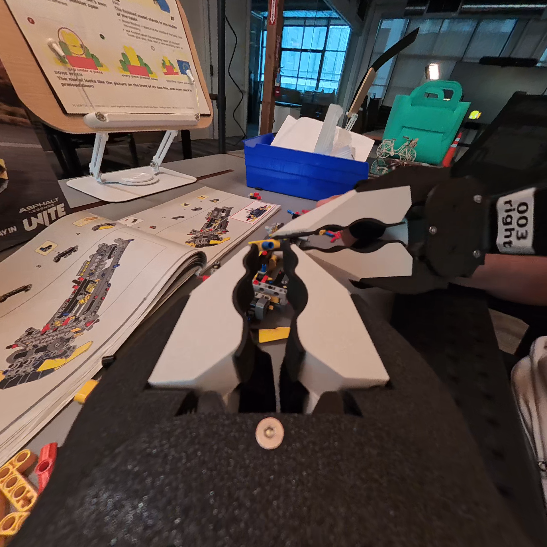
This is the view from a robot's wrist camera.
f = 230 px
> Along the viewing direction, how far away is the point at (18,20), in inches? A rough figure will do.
From where the picture was taken, the point at (18,20) is about 11 inches away.
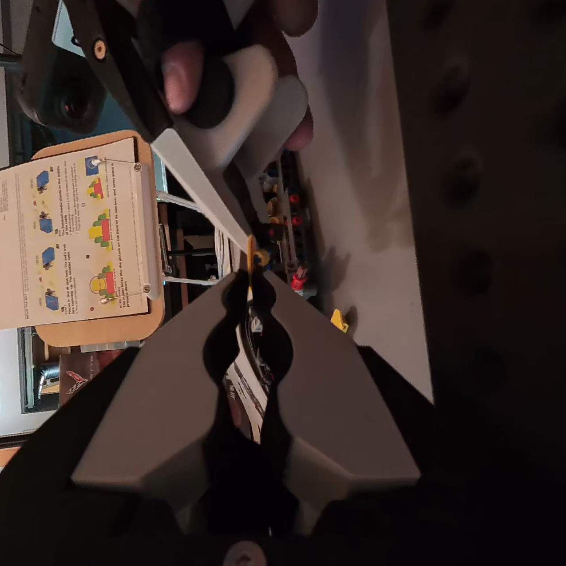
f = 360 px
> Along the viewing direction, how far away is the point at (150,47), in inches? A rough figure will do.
From where the picture was taken, the point at (150,47) is about 6 inches away.
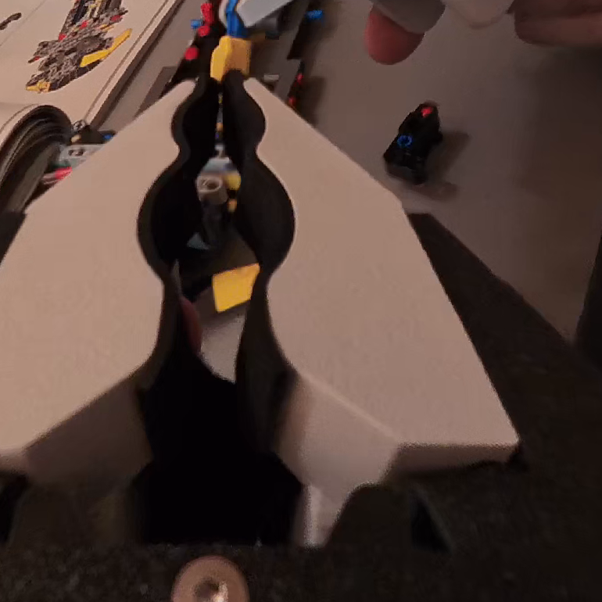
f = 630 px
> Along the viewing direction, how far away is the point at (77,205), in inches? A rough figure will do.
From where the picture was taken, the point at (77,205) is about 4 inches away.
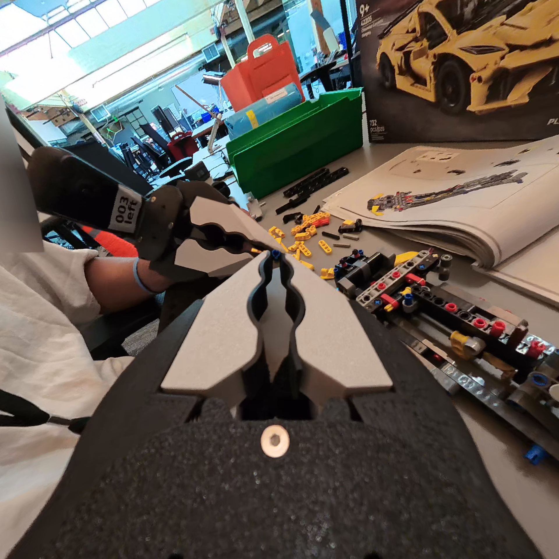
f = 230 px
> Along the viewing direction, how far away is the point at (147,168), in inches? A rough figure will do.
From where the picture was taken, the point at (147,168) is about 179 inches away.
